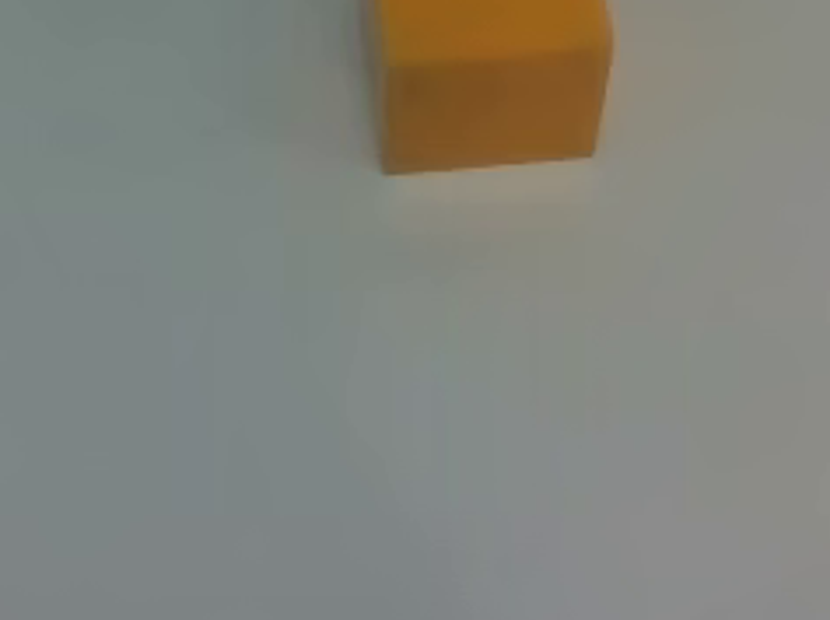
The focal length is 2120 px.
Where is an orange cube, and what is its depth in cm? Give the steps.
Location: (488, 1)
Opposite edges: (373, 31), (606, 9)
Apparent span = sqrt((606 - 373)^2 + (31 - 9)^2) = 234 px
Physical span ≈ 4.0 cm
Distance from the camera = focal length * physical span / apparent span = 2120 * 4.0 / 234 = 36.2 cm
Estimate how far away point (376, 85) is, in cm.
38.7
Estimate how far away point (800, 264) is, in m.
0.371
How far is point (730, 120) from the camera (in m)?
0.388
